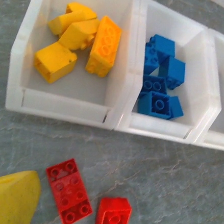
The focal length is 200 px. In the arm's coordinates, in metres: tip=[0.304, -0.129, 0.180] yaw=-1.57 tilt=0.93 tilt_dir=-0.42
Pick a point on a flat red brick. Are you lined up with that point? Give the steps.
Flat red brick: at (69, 190)
Where the gripper would land if it went straight down: (73, 182)
Offset right in the picture ≈ -0.003 m
Offset up in the picture ≈ -0.007 m
Picture right, in the arm's axes = (cos(yaw), sin(yaw)) = (cos(-1.57), sin(-1.57)) = (0.001, -1.000)
Picture up, in the arm's axes = (-sin(yaw), cos(yaw)) = (1.000, 0.001)
Move = offset right * picture right + offset up * picture up = -0.003 * (0.001, -1.000) + (-0.007) * (1.000, 0.001) = (-0.007, 0.003) m
Goal = tip + move = (0.304, -0.129) + (-0.007, 0.003) = (0.297, -0.126) m
Distance to move = sqrt((-0.007)^2 + 0.003^2) = 0.008 m
Lined up (within 0.02 m)? 0.008 < 0.02, so yes
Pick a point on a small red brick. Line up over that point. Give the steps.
Small red brick: at (112, 213)
Where the gripper would land if it went straight down: (73, 182)
Offset right in the picture ≈ 0.043 m
Offset up in the picture ≈ -0.032 m
Picture right, in the arm's axes = (cos(yaw), sin(yaw)) = (cos(-1.57), sin(-1.57)) = (0.001, -1.000)
Picture up, in the arm's axes = (-sin(yaw), cos(yaw)) = (1.000, 0.001)
Move = offset right * picture right + offset up * picture up = 0.043 * (0.001, -1.000) + (-0.032) * (1.000, 0.001) = (-0.032, -0.043) m
Goal = tip + move = (0.304, -0.129) + (-0.032, -0.043) = (0.272, -0.172) m
Distance to move = sqrt((-0.032)^2 + (-0.043)^2) = 0.054 m
Lined up already (within 0.02 m)? 0.054 >= 0.02, so no
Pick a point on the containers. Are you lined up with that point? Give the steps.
Containers: at (66, 103)
Where the gripper would land if it went straight down: (73, 182)
Offset right in the picture ≈ -0.021 m
Offset up in the picture ≈ 0.082 m
Picture right, in the arm's axes = (cos(yaw), sin(yaw)) = (cos(-1.57), sin(-1.57)) = (0.001, -1.000)
Picture up, in the arm's axes = (-sin(yaw), cos(yaw)) = (1.000, 0.001)
Move = offset right * picture right + offset up * picture up = -0.021 * (0.001, -1.000) + 0.082 * (1.000, 0.001) = (0.082, 0.021) m
Goal = tip + move = (0.304, -0.129) + (0.082, 0.021) = (0.386, -0.108) m
Distance to move = sqrt(0.082^2 + 0.021^2) = 0.085 m
Lined up (within 0.02 m)? 0.085 >= 0.02, so no
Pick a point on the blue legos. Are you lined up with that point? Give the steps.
Blue legos: at (159, 80)
Where the gripper would land if it went straight down: (73, 182)
Offset right in the picture ≈ 0.117 m
Offset up in the picture ≈ 0.150 m
Picture right, in the arm's axes = (cos(yaw), sin(yaw)) = (cos(-1.57), sin(-1.57)) = (0.001, -1.000)
Picture up, in the arm's axes = (-sin(yaw), cos(yaw)) = (1.000, 0.001)
Move = offset right * picture right + offset up * picture up = 0.117 * (0.001, -1.000) + 0.150 * (1.000, 0.001) = (0.150, -0.117) m
Goal = tip + move = (0.304, -0.129) + (0.150, -0.117) = (0.454, -0.246) m
Distance to move = sqrt(0.150^2 + (-0.117)^2) = 0.190 m
Lined up (within 0.02 m)? 0.190 >= 0.02, so no
